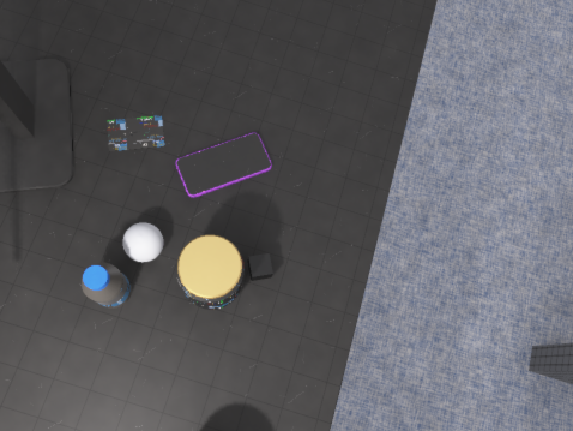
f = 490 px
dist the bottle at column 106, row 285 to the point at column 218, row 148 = 11 inches.
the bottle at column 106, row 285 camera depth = 24 inches.
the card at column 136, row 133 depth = 31 inches.
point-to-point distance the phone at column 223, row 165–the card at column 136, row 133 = 6 inches.
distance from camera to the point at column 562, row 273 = 72 inches.
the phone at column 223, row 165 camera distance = 30 inches.
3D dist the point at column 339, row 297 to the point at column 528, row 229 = 55 inches.
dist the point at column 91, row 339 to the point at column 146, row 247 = 6 inches.
